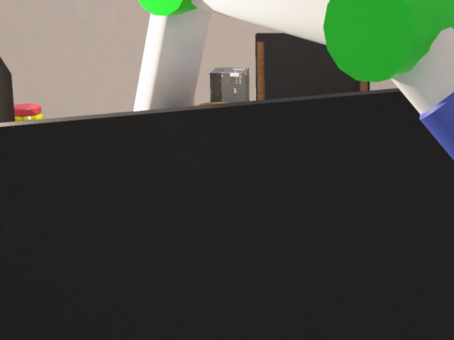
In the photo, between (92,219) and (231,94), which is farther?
(231,94)

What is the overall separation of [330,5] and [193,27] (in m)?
0.274

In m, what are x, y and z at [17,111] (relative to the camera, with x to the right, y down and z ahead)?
(-0.396, -0.110, 1.763)

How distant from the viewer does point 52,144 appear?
94.7 centimetres

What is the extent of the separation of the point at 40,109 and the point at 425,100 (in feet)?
3.787

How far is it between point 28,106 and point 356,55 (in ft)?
3.738

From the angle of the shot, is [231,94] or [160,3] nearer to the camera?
[160,3]

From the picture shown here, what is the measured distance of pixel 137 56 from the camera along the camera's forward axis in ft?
16.539

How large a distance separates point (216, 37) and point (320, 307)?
3908 millimetres

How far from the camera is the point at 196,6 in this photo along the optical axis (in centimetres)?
98.6

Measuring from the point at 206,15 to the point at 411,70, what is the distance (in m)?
0.322

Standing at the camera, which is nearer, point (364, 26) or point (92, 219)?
point (364, 26)

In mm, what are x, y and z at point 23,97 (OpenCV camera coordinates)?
(-1149, -410, 5262)

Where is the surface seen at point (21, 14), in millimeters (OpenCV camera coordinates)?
(-1130, -857, 5139)

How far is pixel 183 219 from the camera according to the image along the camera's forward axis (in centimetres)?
101.7

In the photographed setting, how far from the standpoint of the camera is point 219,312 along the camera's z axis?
1.059 meters

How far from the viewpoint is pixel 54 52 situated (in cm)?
515.0

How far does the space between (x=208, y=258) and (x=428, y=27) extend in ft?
1.357

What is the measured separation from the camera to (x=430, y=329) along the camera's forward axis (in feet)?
3.838

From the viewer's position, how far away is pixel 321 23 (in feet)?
2.636

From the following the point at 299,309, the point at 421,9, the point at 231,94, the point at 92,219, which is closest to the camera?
the point at 421,9

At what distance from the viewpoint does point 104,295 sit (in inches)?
39.55

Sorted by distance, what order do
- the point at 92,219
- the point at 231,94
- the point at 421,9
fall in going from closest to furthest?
the point at 421,9
the point at 92,219
the point at 231,94
